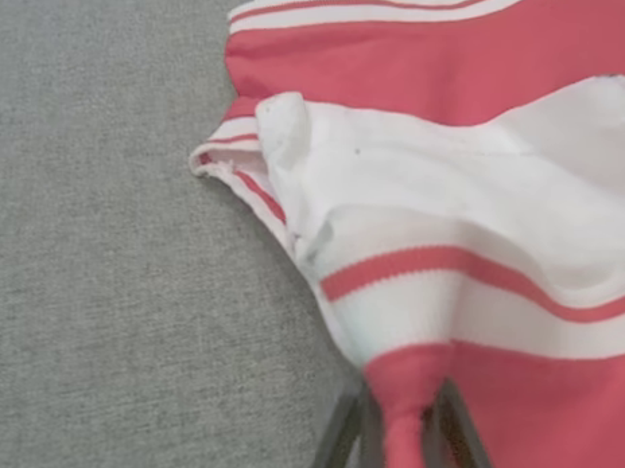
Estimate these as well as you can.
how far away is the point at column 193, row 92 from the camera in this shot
237 millimeters
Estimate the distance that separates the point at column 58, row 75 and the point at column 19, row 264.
94 millimeters
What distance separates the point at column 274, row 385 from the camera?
150 millimeters
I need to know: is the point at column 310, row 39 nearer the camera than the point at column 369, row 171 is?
no
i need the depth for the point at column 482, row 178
176 millimeters
